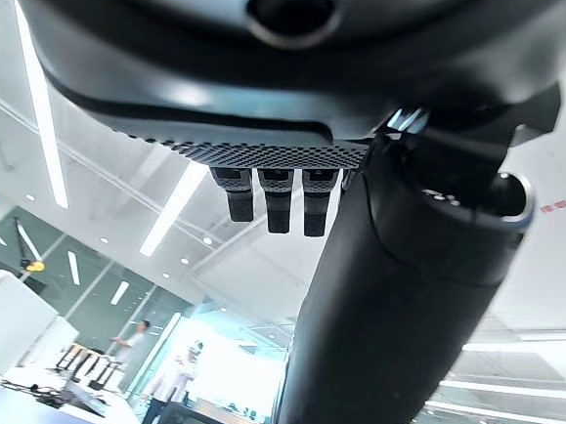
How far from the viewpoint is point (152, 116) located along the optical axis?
0.064 m

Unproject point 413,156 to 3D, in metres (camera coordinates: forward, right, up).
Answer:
(0.054, 0.024, 0.010)

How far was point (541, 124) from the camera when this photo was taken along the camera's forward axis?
1.89 inches

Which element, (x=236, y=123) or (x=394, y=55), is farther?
(x=236, y=123)

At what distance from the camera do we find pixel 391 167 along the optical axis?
0.183 feet

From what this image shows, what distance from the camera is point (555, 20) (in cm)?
3.6

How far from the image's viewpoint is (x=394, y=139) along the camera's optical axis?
59 mm

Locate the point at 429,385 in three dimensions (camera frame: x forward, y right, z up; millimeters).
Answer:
(63, 32, -38)

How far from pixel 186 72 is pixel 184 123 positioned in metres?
0.016

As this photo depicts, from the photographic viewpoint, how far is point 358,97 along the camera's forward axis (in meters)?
0.051

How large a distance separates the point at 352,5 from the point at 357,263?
0.045 meters

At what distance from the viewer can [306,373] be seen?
77 millimetres

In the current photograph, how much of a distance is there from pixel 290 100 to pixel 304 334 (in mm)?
61

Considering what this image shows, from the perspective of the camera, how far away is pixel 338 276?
6.6 centimetres

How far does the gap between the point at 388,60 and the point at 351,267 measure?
0.040 m

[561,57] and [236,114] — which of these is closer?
[561,57]

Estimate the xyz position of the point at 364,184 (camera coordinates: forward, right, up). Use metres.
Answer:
(0.064, 0.018, 0.006)

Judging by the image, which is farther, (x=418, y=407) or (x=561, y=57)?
(x=418, y=407)

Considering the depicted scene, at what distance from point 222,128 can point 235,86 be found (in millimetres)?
15

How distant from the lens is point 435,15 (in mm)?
40

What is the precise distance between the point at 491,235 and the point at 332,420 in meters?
0.060
